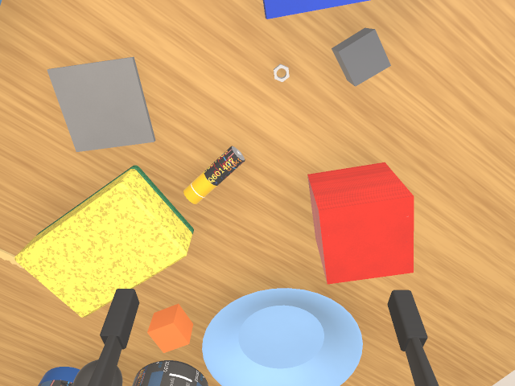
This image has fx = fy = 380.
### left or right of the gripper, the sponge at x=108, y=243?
left

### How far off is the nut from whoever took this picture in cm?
24.8

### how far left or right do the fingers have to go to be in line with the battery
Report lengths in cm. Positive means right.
-3.4

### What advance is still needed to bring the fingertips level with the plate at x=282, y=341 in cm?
9.8

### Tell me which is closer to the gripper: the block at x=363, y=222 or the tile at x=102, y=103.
block

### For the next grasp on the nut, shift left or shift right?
right

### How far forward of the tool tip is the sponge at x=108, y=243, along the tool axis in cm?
9.6

